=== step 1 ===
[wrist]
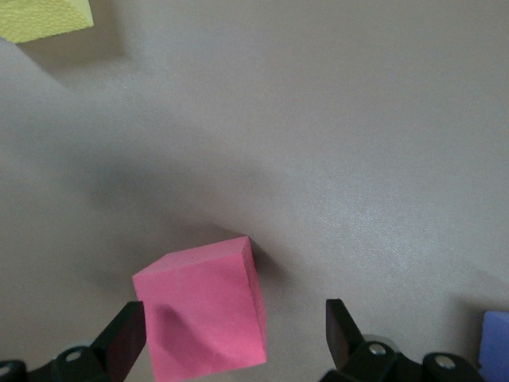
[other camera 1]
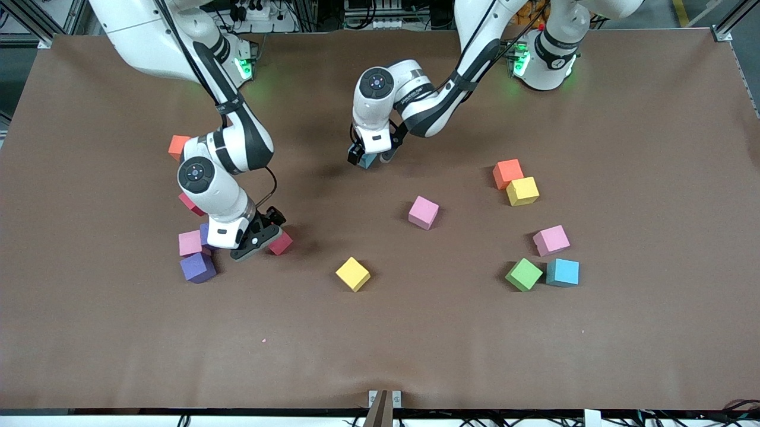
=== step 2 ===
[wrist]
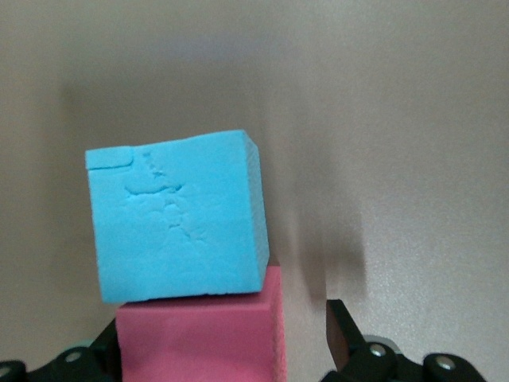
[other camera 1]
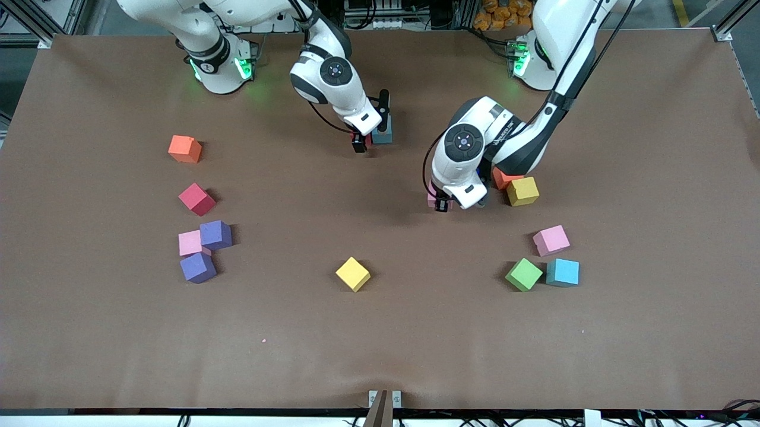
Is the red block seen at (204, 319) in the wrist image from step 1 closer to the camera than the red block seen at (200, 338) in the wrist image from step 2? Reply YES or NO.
NO
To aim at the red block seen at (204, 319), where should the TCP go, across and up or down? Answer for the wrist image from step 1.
left: 1.6 centimetres; down: 0.4 centimetres
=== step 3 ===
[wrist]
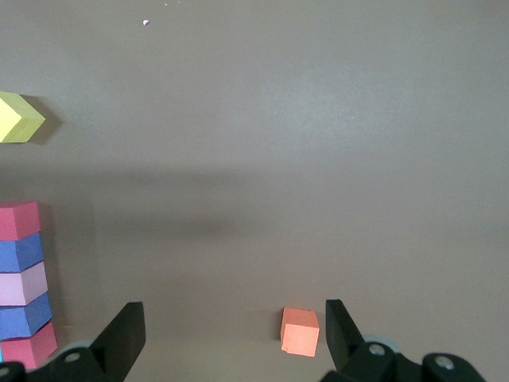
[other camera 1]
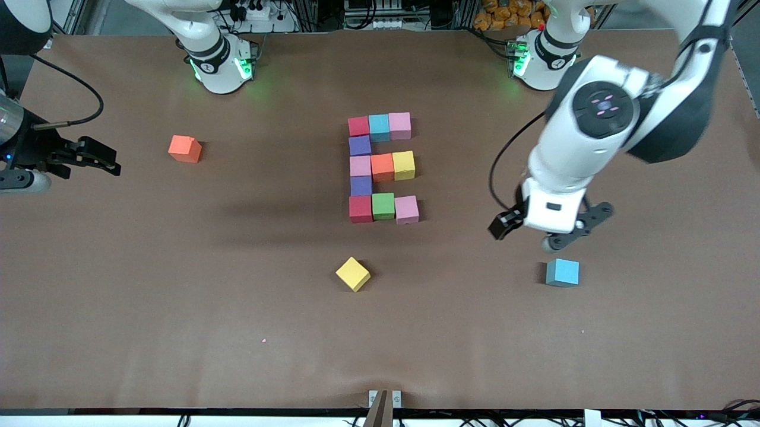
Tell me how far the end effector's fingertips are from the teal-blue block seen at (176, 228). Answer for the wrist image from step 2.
roughly 7.2 centimetres
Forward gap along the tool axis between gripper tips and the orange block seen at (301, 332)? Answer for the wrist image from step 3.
roughly 36.6 centimetres
